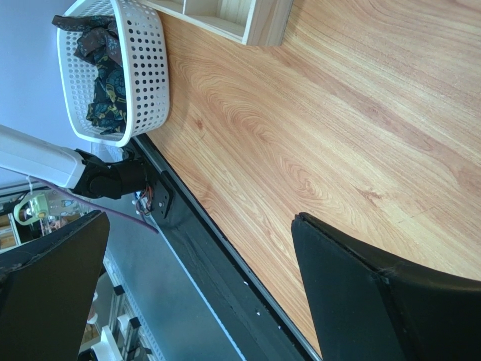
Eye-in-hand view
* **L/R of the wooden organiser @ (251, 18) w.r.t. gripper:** right
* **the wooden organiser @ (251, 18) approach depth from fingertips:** 219 mm
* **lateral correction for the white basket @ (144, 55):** left
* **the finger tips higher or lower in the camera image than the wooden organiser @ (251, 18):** lower
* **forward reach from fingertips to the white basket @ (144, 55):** 358 mm
